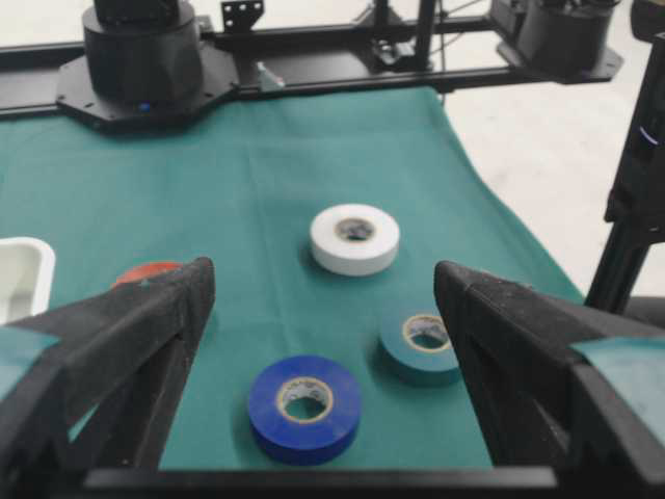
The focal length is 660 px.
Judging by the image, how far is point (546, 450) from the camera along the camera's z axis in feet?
0.408

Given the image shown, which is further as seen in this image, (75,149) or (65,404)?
(75,149)

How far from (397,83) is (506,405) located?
0.742 meters

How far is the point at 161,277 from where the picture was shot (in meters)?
0.139

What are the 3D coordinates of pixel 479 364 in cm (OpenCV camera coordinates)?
(3.3, 2.5, 14.0)

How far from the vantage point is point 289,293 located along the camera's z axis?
21.26 inches

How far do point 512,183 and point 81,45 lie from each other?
1.609 m

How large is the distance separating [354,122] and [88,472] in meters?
0.693

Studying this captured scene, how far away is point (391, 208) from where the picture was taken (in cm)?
63.5

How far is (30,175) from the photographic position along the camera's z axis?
659 millimetres

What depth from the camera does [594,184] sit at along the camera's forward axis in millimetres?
2196

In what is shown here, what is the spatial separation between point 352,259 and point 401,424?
5.97 inches

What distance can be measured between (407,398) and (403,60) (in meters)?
0.567

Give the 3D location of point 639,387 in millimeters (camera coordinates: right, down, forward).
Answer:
(43, 19, 90)

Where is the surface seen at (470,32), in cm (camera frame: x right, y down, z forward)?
(22.1, -32.0, 99.7)

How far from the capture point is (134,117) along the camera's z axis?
28.17 inches

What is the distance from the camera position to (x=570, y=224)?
201.9 centimetres

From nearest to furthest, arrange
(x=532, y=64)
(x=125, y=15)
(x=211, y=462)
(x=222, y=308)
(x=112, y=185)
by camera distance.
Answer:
(x=211, y=462)
(x=222, y=308)
(x=112, y=185)
(x=125, y=15)
(x=532, y=64)

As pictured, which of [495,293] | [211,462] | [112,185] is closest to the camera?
[495,293]

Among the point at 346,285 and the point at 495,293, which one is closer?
the point at 495,293

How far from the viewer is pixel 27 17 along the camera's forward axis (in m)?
2.674

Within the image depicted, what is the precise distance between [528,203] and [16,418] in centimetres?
212.9

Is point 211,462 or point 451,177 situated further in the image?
point 451,177
